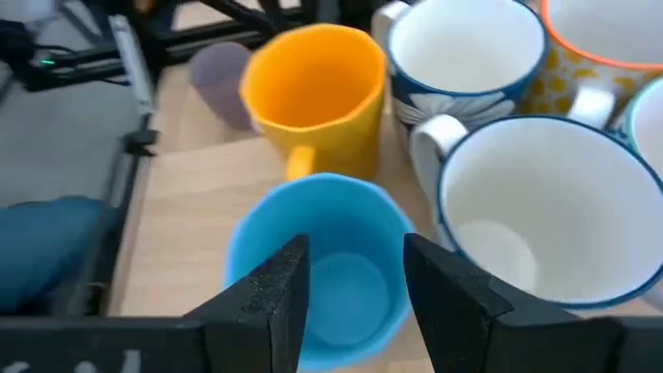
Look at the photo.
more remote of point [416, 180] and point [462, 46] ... Point [416, 180]
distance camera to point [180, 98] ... 0.560 metres
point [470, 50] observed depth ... 0.197 metres
